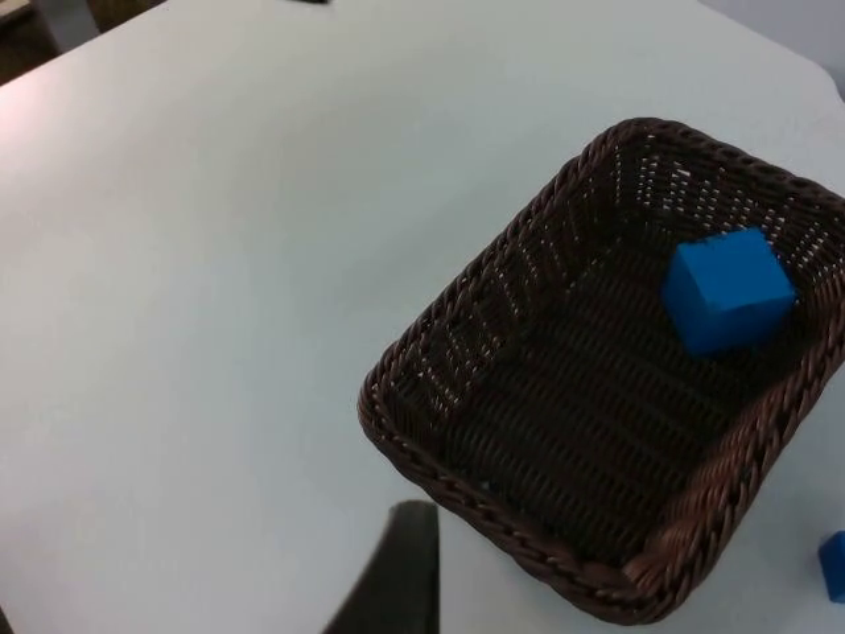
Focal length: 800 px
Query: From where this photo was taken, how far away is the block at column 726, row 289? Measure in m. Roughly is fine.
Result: 0.45 meters.
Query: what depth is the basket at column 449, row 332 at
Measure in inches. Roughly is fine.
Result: 18 inches.
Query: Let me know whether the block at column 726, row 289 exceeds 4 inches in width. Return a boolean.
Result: False
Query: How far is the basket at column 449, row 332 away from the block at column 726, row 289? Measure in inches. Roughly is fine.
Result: 6 inches.
